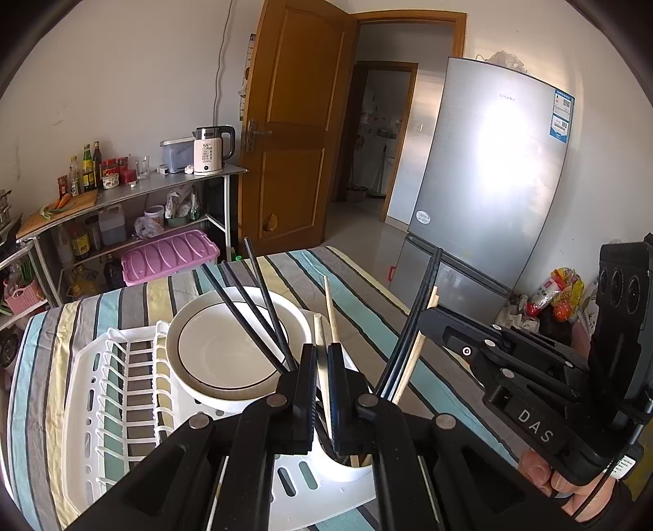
The z-distance from the camera to the surface at (321, 116) is 54.4 inches.
The estimated distance from the surface at (496, 326) to the surface at (374, 259) is 79.5 inches.
The range from the camera to the surface at (316, 131) is 56.1 inches.
Of the two, the surface at (145, 193) and the surface at (190, 159), the one nearest the camera is the surface at (145, 193).
Seen from the camera, the surface at (374, 259) lies at a depth of 83.3 inches.
The image puts the surface at (496, 326) at a depth of 5.4 inches.
